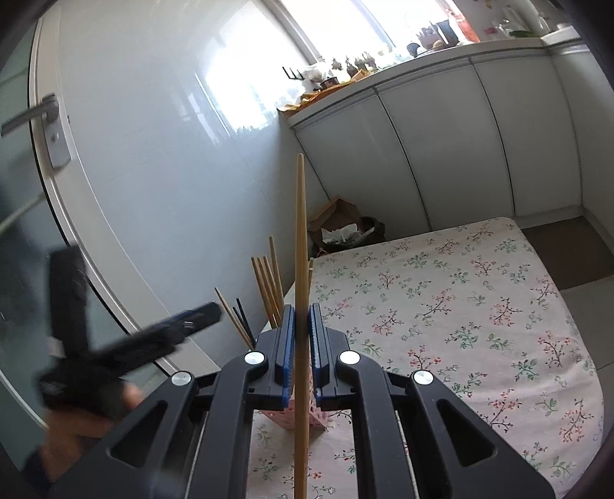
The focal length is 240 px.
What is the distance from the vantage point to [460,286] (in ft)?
1.117

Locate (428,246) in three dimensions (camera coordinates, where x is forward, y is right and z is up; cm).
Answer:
(47.4, 27.7, 1.8)

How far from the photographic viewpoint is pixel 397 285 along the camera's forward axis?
43.7 cm

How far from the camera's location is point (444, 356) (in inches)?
10.25

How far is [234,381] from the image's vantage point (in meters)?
0.064

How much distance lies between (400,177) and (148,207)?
0.853 metres

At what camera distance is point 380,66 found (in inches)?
39.99

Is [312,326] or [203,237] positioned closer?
[312,326]

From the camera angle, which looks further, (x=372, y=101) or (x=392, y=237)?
(x=392, y=237)

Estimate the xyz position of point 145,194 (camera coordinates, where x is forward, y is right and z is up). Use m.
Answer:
(0.447, -0.366, 0.141)

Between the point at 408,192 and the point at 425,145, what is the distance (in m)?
0.209

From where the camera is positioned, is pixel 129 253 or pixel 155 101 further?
pixel 155 101

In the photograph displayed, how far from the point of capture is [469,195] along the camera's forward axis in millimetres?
728

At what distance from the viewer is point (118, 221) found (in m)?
0.391

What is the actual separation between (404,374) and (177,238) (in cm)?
53.4

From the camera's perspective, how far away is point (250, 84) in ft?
2.517

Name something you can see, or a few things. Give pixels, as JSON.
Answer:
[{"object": "dark cuff", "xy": [37, 470]}]

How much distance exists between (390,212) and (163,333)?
3.161 feet
